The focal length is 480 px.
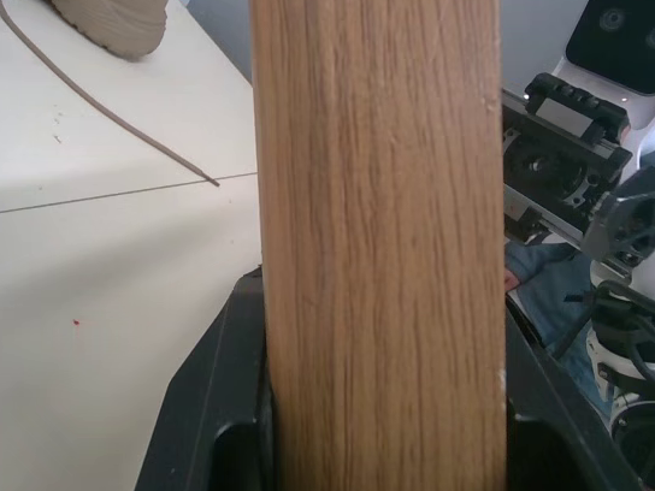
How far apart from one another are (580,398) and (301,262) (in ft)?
0.138

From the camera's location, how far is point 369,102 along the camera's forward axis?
0.060m

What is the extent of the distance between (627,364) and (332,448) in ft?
0.970

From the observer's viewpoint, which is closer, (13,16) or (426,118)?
(426,118)

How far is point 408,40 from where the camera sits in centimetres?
6.1

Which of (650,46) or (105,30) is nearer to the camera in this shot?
(650,46)

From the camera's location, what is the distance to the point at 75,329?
23.3cm

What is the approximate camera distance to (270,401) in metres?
0.064

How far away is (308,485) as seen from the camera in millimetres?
63

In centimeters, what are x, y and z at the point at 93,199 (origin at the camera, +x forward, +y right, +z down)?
(30.4, -15.3, -3.0)

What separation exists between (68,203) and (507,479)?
292 millimetres

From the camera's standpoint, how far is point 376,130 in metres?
0.060

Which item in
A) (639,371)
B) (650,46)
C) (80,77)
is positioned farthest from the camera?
(80,77)

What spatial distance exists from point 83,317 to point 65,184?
0.100 metres

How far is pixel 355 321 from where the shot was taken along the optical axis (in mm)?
60

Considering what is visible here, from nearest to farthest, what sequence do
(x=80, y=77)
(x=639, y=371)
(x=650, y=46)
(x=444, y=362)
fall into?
(x=444, y=362), (x=650, y=46), (x=639, y=371), (x=80, y=77)

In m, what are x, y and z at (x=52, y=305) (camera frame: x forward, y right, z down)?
(0.231, -0.137, 0.030)

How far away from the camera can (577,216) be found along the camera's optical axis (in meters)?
0.161

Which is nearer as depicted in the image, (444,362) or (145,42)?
(444,362)

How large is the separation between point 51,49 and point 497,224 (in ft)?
1.416

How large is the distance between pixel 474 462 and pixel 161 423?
0.132ft

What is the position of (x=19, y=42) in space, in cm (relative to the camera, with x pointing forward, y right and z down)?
(35.1, -23.8, -15.7)

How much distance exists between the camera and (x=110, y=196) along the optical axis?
318 mm
